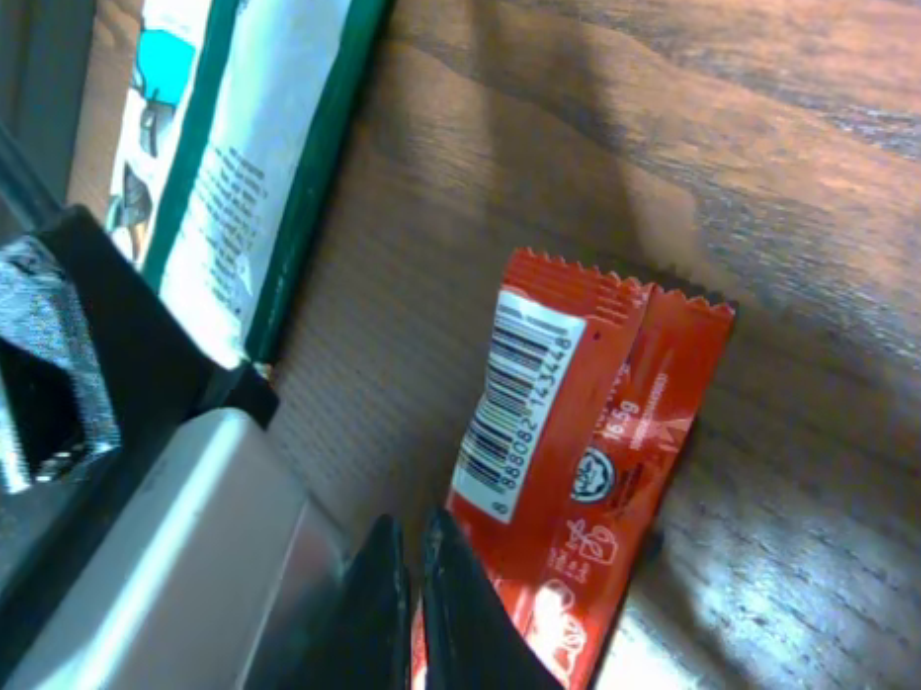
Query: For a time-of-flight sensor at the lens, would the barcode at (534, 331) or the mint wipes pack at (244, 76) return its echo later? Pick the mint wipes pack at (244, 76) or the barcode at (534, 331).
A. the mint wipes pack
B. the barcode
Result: A.
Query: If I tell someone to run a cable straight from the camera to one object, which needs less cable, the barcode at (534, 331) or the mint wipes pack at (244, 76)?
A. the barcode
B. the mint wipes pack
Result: A.
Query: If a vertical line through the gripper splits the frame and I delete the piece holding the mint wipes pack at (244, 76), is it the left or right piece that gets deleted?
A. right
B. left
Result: B.
